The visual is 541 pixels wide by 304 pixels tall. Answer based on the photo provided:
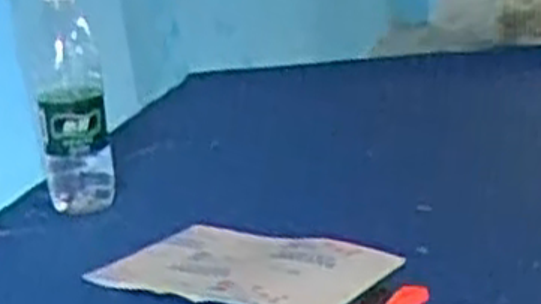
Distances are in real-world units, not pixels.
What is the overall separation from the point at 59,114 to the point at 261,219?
2.164ft

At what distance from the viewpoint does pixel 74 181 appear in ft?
3.544

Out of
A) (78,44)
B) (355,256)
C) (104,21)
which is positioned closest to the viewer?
(355,256)

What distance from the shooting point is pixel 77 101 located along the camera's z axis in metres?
1.029

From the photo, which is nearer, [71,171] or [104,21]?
[71,171]

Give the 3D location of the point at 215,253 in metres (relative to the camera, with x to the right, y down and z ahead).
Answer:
(-0.050, 0.091, 0.922)

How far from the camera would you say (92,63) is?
1039 millimetres

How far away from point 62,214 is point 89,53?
6.75 inches

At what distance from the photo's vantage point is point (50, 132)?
1.061 m

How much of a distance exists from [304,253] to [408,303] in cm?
16.0

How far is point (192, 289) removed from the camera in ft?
2.737

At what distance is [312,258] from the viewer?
0.865 meters

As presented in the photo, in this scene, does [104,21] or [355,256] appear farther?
[104,21]

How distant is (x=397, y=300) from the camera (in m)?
0.725

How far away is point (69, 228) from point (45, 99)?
0.441ft

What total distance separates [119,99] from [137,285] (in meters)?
1.940

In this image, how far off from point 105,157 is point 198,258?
0.214 m

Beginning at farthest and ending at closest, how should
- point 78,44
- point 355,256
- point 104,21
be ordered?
point 104,21 → point 78,44 → point 355,256

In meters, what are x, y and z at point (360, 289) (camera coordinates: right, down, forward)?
(0.072, 0.110, 0.818)

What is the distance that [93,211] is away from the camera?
109.5 cm

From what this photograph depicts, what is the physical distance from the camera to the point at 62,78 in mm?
1040

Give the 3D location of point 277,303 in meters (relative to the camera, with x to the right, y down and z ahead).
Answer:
(0.006, 0.114, 0.772)
